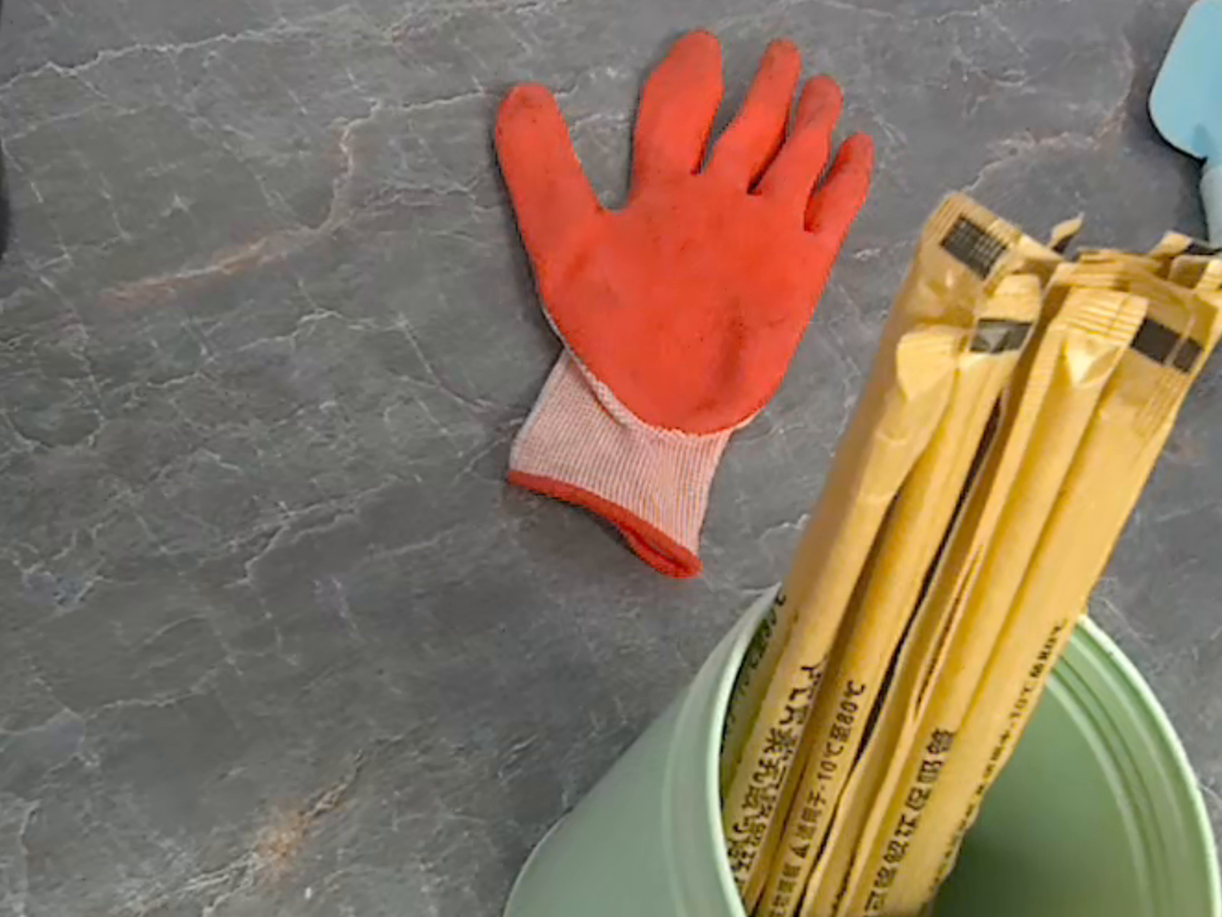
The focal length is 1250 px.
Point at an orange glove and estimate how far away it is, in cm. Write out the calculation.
Location: (681, 285)
Edge pixels: (517, 214), (797, 339)
Size in the image = sqrt((797 - 517)^2 + (339 - 214)^2) = 307 px
Real size ≈ 10.7 cm
Distance = focal length * real size / size in the image = 1250 * 10.7 / 307 = 43.6 cm
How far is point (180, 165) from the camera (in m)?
0.41
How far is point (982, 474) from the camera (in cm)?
19.6
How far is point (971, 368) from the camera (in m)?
0.19
